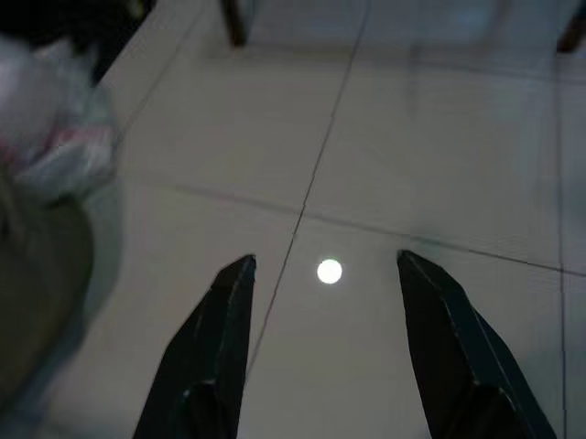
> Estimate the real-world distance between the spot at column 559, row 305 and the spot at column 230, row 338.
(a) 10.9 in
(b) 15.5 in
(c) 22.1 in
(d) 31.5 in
d
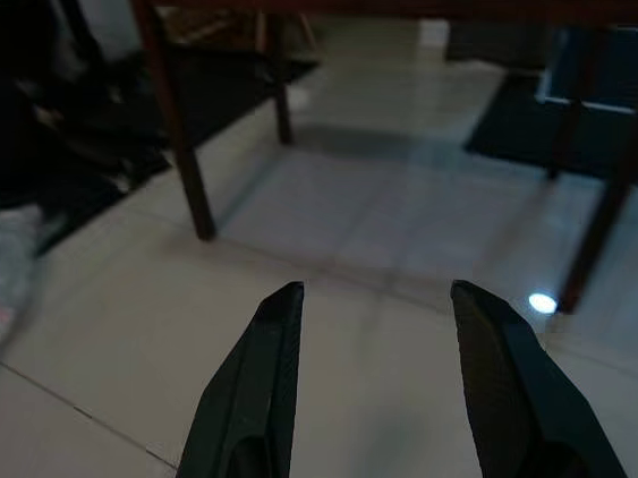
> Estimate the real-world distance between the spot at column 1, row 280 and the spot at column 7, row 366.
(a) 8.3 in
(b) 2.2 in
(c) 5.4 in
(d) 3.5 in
a
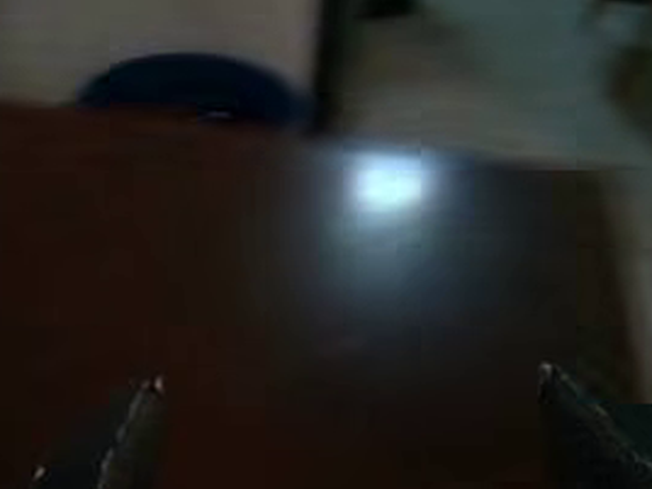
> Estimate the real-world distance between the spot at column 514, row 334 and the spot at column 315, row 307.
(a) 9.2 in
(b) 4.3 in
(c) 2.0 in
c
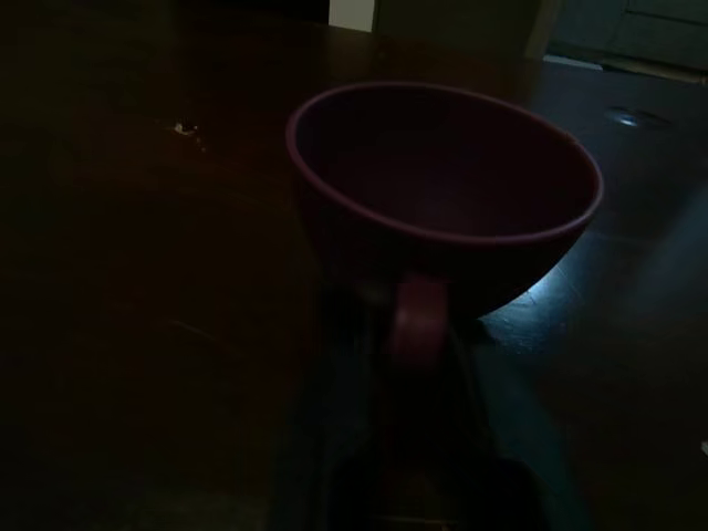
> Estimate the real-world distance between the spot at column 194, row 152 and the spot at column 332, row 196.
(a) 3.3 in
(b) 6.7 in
b
